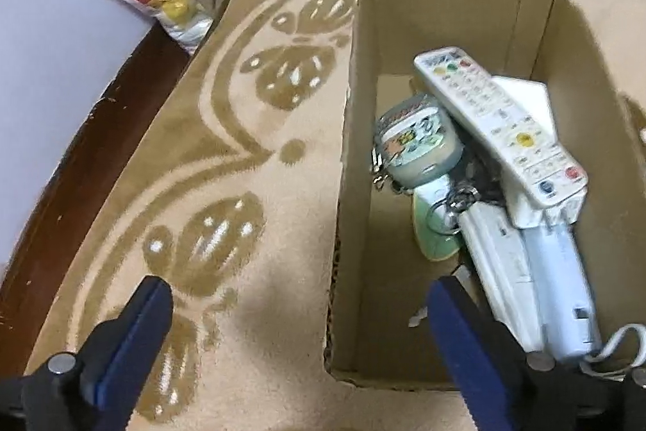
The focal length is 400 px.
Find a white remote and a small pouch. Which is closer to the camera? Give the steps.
White remote: at (498, 123), depth ≈ 21.6 cm
Small pouch: at (418, 145), depth ≈ 24.4 cm
Compare the depths: 21.6 < 24.4
Closer: white remote
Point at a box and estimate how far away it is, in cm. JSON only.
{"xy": [608, 116], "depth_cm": 16.4}
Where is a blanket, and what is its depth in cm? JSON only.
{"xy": [241, 220], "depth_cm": 31.1}
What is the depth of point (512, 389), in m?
0.062
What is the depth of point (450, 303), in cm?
9.1
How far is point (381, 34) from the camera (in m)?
0.284
